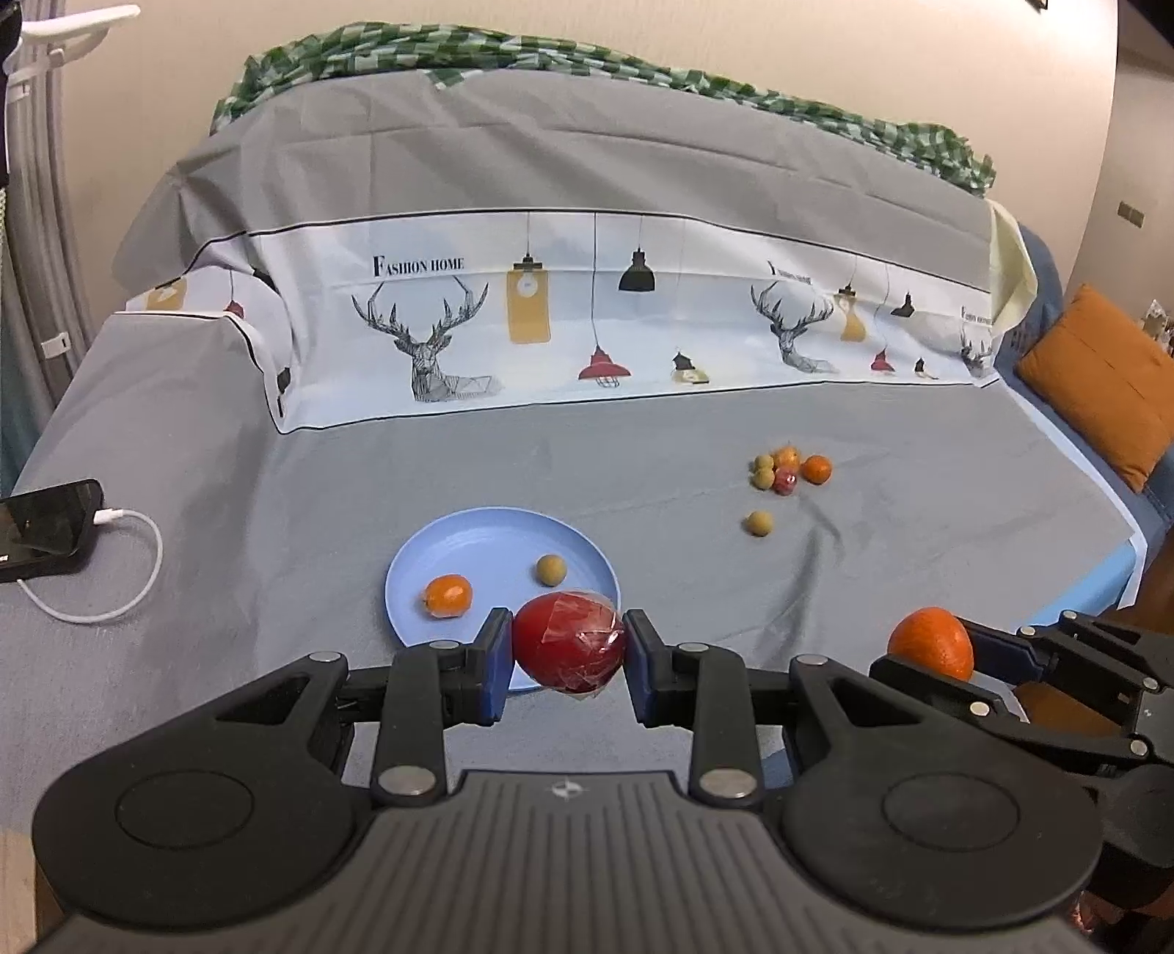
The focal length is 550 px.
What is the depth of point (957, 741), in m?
0.06
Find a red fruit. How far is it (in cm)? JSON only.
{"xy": [569, 637], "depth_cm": 13.0}
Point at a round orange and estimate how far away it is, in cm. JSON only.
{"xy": [817, 468], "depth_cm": 65.4}
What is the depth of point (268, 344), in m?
0.57
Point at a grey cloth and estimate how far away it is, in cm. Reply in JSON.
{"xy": [947, 501], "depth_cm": 65.7}
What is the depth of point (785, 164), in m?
0.75
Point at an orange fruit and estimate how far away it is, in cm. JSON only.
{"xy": [931, 637], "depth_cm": 16.1}
